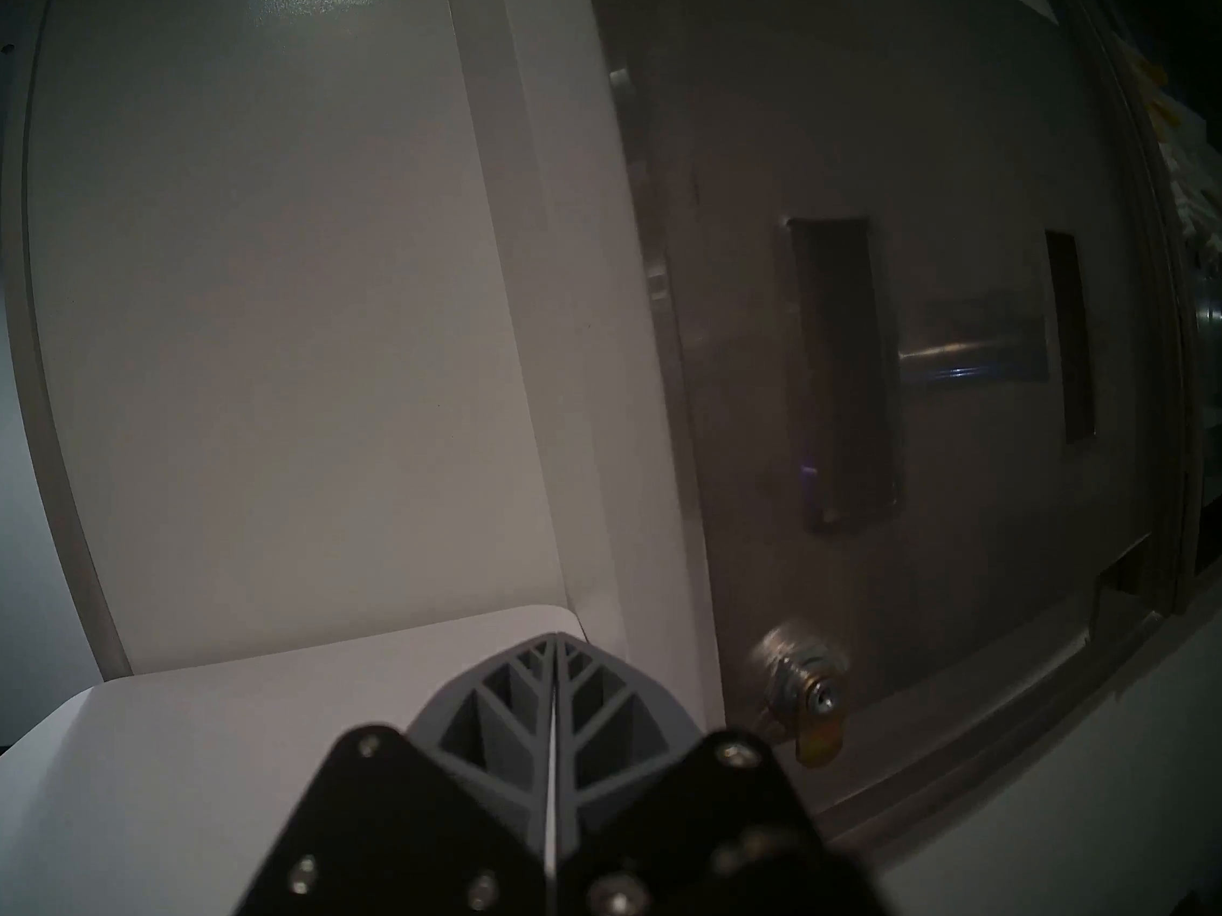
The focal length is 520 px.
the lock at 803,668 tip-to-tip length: 3.6 cm
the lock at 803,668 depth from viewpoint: 14.5 cm
